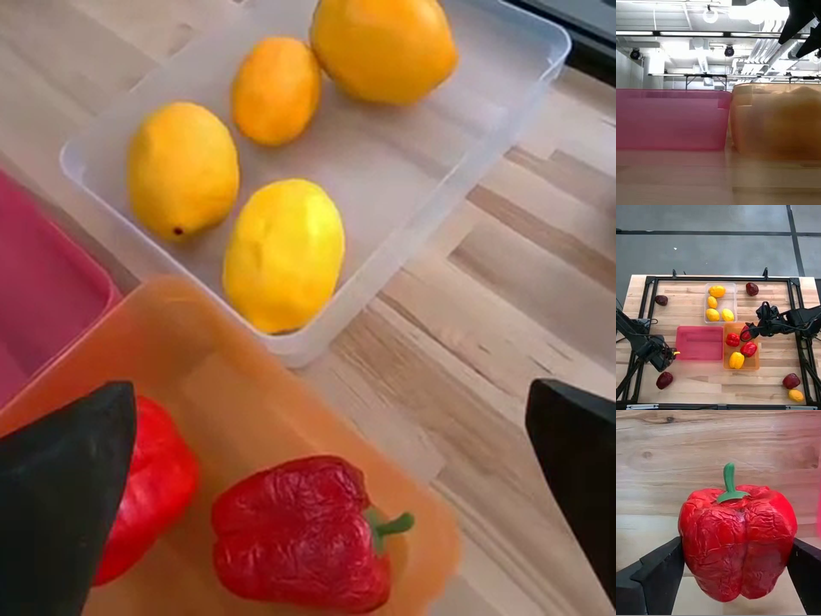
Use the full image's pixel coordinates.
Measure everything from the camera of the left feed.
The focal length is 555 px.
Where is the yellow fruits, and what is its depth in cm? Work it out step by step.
Position in the image: (285, 254)
Endpoints: (229, 236), (339, 275)
Size in the image = sqrt((339 - 229)**2 + (275 - 236)**2) = 117 px
Actual size ~ 6.1 cm
Depth = focal length * actual size / size in the image = 555 * 6.1 / 117 = 28.9 cm
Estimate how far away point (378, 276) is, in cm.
30.9
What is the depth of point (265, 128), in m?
0.349
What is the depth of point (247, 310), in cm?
28.8
